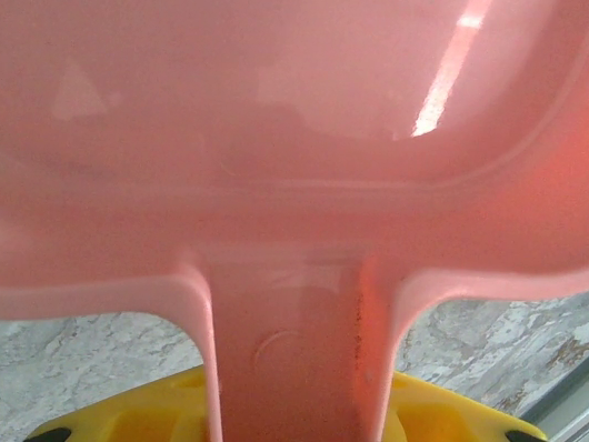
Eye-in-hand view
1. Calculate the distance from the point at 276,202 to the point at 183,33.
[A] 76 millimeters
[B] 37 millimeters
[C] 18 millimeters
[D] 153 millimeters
B
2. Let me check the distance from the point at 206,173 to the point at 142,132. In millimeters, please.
15 millimeters.
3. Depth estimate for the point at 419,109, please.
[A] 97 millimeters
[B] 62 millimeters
A
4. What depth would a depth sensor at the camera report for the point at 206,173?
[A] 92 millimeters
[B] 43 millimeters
A
